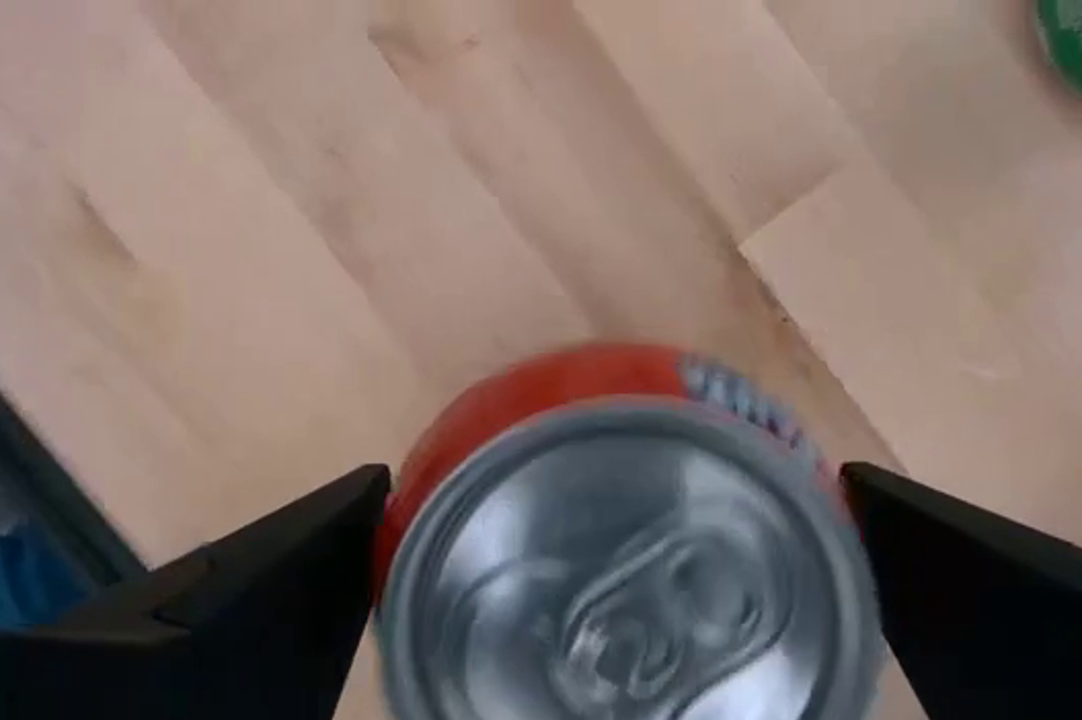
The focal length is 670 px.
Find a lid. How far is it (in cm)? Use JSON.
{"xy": [631, 597], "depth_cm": 7.0}
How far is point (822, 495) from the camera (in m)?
0.072
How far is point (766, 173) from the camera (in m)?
0.186
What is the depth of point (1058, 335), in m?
0.188
